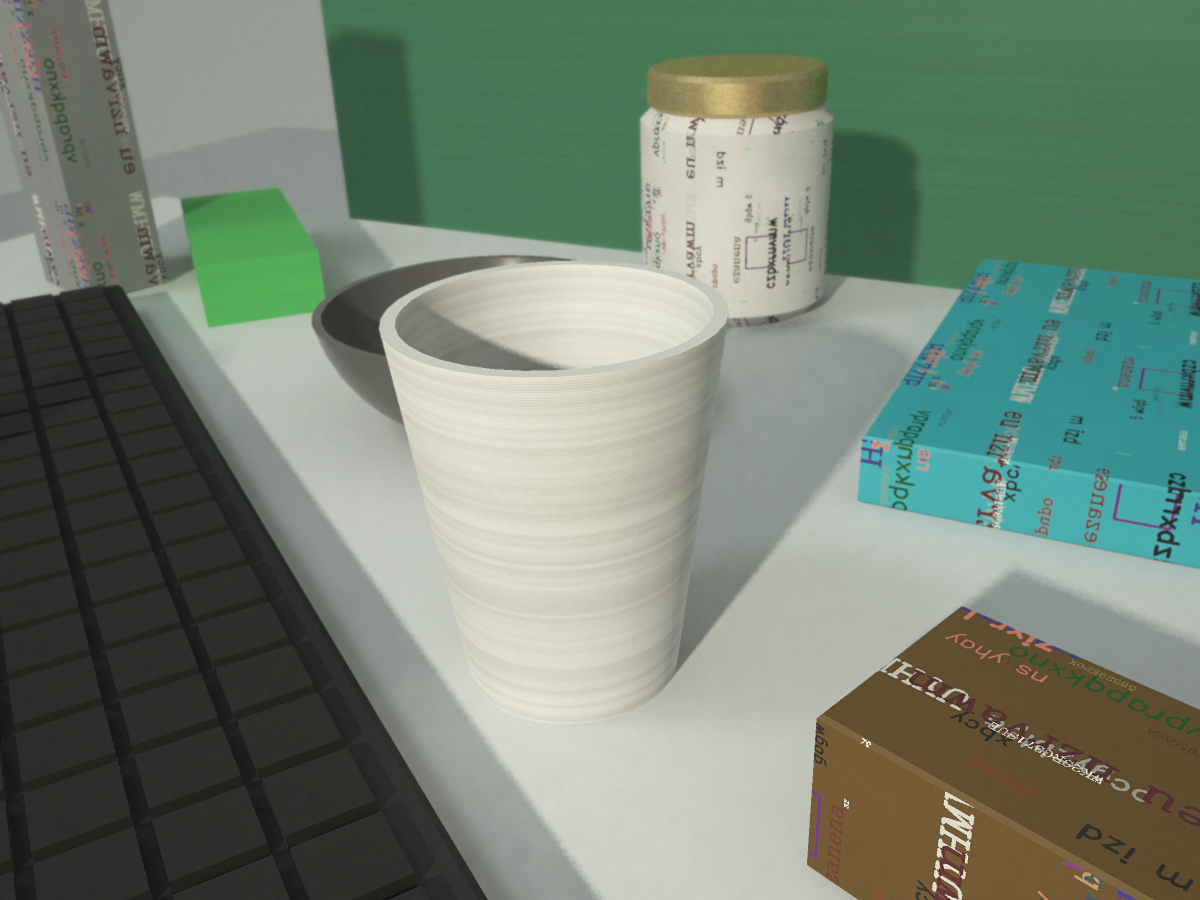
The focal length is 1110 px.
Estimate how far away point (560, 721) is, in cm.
23.6
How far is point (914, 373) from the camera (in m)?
0.348
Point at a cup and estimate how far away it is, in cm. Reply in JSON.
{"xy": [562, 470], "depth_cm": 20.1}
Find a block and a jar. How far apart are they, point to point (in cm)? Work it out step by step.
Block: pixel (251, 257), depth ≈ 47.1 cm
Jar: pixel (739, 179), depth ≈ 42.0 cm
Offset in the image plane ≈ 20.2 cm
Depth offset = 47.1 - 42.0 = 5.1 cm
Distance = √(offset in the image plane² + depth offset²) = √(20.2² + 5.1²) = 20.8 cm
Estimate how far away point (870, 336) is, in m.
0.438
